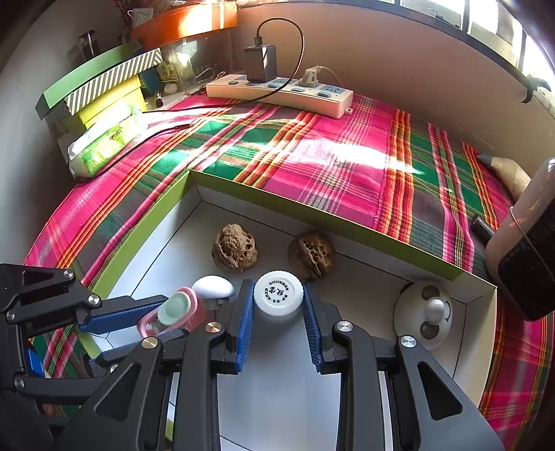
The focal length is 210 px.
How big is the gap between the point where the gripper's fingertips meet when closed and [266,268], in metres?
0.017

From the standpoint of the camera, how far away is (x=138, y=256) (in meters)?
0.127

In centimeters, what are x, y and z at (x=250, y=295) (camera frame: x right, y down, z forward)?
(-1.3, 3.2, 10.5)

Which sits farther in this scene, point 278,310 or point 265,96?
point 265,96

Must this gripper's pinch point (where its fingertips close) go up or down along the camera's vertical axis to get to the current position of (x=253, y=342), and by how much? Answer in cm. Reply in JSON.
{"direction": "down", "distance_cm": 2.8}

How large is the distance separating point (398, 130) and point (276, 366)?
31.5 centimetres

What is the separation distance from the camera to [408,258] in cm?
10.9

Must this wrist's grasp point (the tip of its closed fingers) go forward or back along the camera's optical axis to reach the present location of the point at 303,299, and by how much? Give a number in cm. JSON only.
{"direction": "back", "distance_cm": 2.0}

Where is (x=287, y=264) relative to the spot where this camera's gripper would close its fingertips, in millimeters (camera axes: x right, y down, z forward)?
(7, -16, 9)

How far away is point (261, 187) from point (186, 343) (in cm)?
13.9

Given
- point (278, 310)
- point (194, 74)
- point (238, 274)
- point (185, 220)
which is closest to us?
point (278, 310)

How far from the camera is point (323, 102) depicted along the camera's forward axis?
9.63 inches

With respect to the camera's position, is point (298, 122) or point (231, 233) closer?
point (231, 233)

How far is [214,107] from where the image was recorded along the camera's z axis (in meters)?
0.296

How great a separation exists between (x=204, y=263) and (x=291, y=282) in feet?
0.213

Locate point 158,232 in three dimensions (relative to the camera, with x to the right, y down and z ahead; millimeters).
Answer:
(-85, 0, 138)

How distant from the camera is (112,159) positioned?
0.770ft

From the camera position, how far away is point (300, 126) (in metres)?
0.238

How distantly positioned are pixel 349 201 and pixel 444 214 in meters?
0.100

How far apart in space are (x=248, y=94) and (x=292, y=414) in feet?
1.266

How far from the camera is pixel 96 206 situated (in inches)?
7.31

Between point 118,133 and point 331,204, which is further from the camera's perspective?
point 118,133

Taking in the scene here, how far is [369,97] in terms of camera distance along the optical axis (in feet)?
1.141

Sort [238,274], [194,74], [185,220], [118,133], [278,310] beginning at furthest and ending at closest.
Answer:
[194,74] → [118,133] → [185,220] → [238,274] → [278,310]

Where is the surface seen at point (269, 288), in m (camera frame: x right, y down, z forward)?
(-0.004, 0.030, 0.111)

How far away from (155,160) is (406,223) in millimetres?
271

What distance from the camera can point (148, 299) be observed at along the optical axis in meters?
0.105
